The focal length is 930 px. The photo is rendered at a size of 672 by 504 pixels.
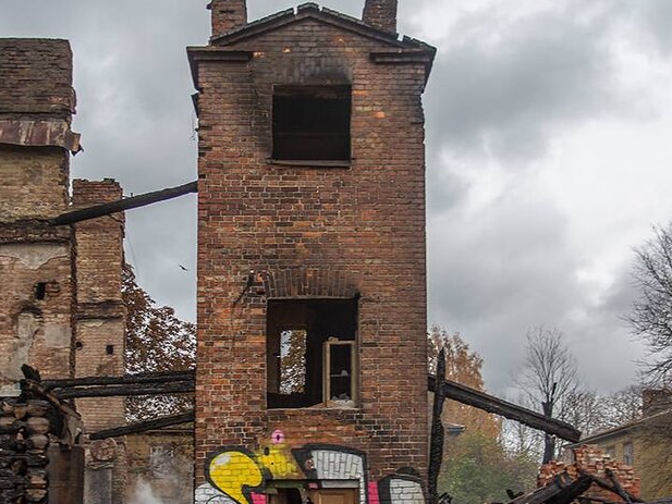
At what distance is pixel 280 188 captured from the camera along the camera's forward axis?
12.9 meters

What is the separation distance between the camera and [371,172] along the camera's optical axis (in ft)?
43.0

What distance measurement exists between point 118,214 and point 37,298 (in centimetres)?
733

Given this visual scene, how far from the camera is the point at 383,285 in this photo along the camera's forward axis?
1284cm

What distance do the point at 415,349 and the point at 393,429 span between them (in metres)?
1.12

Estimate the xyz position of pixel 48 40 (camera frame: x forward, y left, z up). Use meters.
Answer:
(17.30, 5.35, 3.93)

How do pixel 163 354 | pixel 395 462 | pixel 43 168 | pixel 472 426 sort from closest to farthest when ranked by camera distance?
pixel 395 462 → pixel 43 168 → pixel 163 354 → pixel 472 426

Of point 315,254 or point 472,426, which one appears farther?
point 472,426

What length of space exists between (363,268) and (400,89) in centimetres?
259

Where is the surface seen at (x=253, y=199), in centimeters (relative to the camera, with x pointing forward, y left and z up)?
(1288, 115, 72)

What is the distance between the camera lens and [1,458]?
41.2 feet

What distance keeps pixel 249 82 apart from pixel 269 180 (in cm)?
143

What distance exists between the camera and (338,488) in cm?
1236

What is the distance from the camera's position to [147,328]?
103 feet

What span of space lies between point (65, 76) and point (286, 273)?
7259mm

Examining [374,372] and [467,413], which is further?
[467,413]

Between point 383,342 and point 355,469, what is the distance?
1755 mm

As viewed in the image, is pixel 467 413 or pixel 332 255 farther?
pixel 467 413

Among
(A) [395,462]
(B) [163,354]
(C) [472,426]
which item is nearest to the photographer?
(A) [395,462]

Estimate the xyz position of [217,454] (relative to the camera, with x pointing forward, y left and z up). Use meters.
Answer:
(12.19, 1.58, -2.69)

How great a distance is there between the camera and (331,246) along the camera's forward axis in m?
12.9

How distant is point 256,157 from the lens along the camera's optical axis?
511 inches

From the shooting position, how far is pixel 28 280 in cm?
1681
